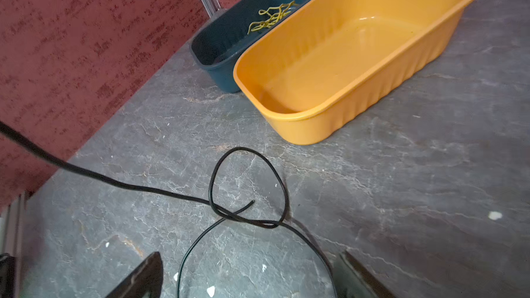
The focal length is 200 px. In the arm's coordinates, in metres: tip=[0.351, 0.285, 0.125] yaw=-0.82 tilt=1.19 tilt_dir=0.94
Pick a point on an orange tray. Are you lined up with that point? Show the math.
Orange tray: at (310, 131)
Where the gripper would land if it went straight down: (295, 289)
Offset right in the image ≈ 0.046 m
Offset up in the image ≈ 0.124 m
Image right, in the arm's axes = (cos(yaw), sin(yaw)) = (cos(-0.82), sin(-0.82)) = (0.682, -0.731)
Image up, in the arm's axes = (-sin(yaw), cos(yaw)) = (0.731, 0.682)
Move = offset right × image right + offset up × image up = 0.046 × (0.682, -0.731) + 0.124 × (0.731, 0.682) = (0.122, 0.051) m
New position = tip + move = (0.351, 0.285) + (0.122, 0.051) = (0.473, 0.336) m
Distance to move = √(0.122² + 0.051²) = 0.132 m
Lined up (within 0.02 m)? 0.132 ≥ 0.02, so no
